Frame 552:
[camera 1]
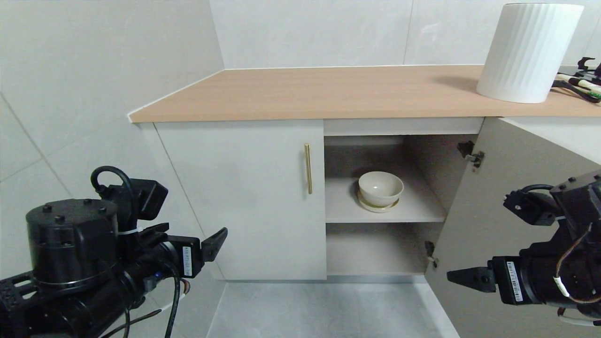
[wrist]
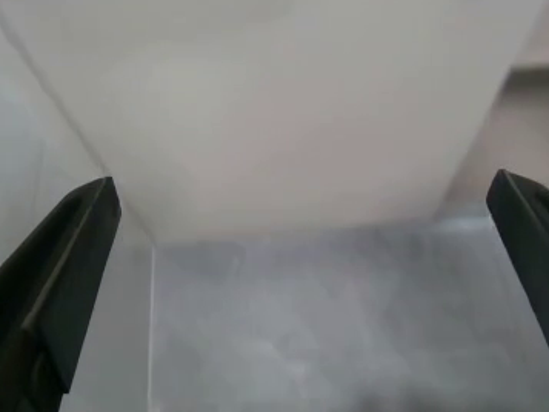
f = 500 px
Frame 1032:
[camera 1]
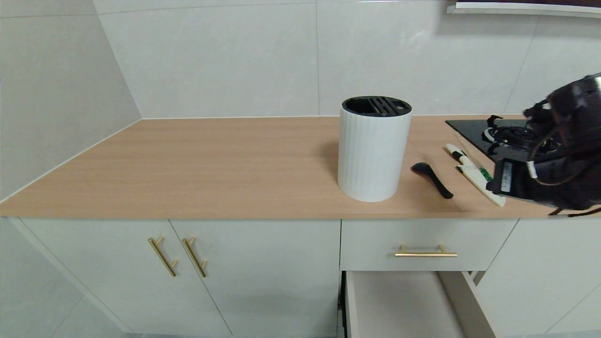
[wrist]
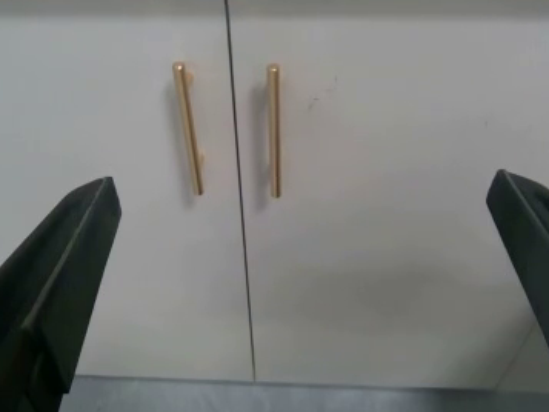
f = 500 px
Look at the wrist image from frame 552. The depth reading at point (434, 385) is 71 centimetres.
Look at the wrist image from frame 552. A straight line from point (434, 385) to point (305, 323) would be 20 centimetres long.
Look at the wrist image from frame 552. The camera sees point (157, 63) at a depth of 36 centimetres.
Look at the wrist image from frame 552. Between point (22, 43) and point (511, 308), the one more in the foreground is point (22, 43).
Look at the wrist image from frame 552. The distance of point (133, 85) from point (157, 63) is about 3 centimetres.
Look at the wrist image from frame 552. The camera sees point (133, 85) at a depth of 37 centimetres.
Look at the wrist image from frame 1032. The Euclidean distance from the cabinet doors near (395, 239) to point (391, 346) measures 23 centimetres.
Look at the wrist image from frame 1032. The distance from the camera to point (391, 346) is 72 centimetres.
